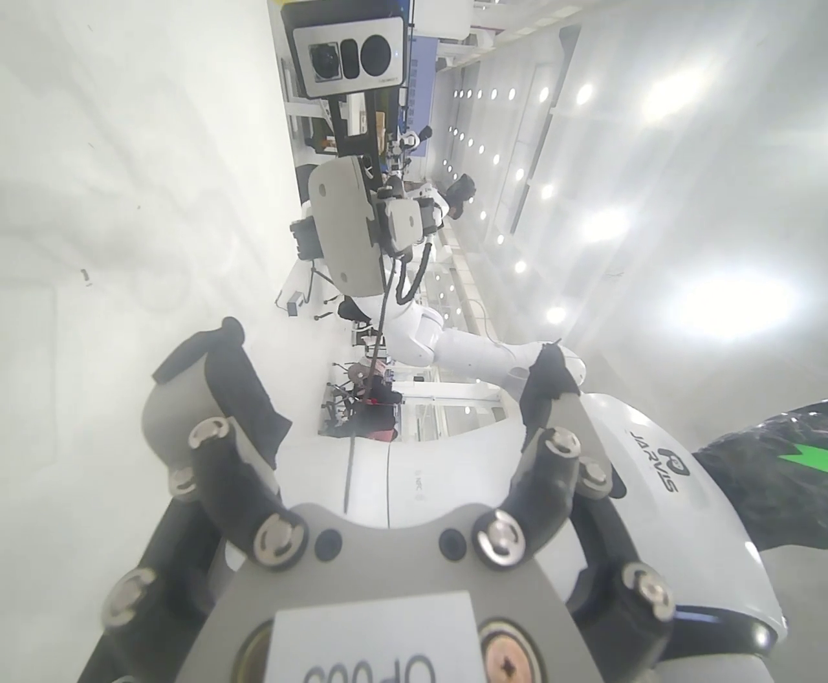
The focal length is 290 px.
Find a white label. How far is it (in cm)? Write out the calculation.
Pixel: (424, 639)
Opposite edges: (272, 637), (477, 637)
Size in pixels = 477 - 272 = 205 px
Physical size: about 3.5 cm
Distance from the camera = focal length * physical size / size in pixels = 290 * 3.5 / 205 = 5.0 cm
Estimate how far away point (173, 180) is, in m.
0.278
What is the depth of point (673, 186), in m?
3.509
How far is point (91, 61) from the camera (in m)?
0.201
